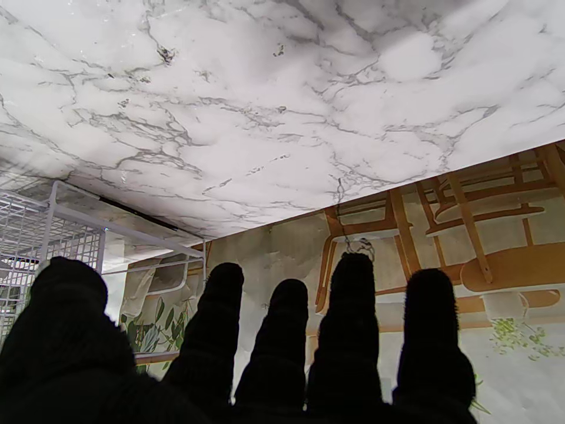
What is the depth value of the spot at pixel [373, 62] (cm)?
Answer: 20.2 centimetres from the camera.
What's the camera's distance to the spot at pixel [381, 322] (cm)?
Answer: Around 53.2 centimetres.
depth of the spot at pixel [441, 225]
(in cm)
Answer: Looks like 54.9 centimetres.
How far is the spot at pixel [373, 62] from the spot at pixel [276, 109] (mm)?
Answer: roughly 70 millimetres
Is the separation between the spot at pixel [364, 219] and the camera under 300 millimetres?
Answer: No.
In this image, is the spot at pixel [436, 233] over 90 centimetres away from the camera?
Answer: No.
